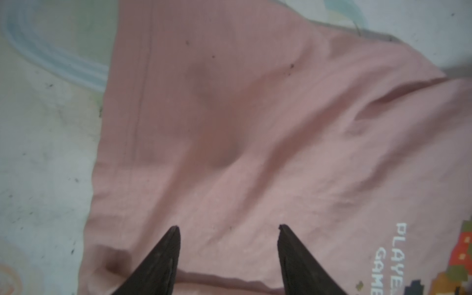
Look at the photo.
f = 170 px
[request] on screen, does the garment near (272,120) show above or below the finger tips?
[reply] above
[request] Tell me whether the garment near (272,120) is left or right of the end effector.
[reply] right
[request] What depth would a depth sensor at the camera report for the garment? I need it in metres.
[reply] 0.140 metres
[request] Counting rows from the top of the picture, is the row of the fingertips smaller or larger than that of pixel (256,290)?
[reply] smaller
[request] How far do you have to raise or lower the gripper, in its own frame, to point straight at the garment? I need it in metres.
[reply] up 0.040 metres
